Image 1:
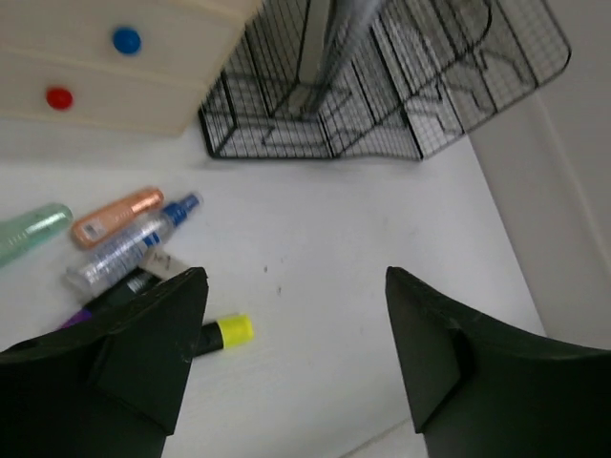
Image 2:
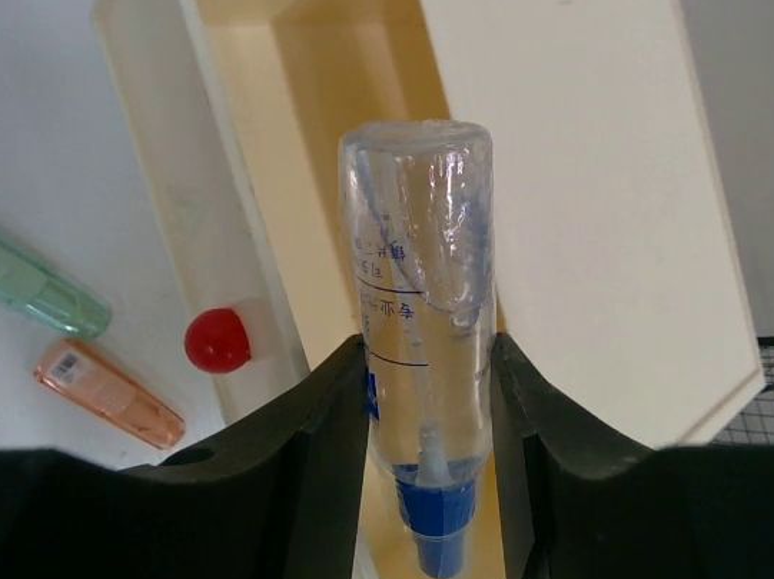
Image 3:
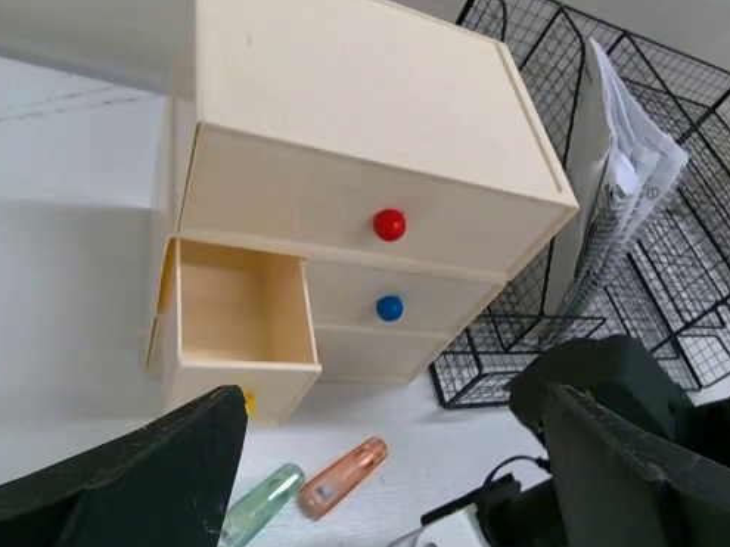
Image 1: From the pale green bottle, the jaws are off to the right as seen in the photo.
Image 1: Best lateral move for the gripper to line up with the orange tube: left.
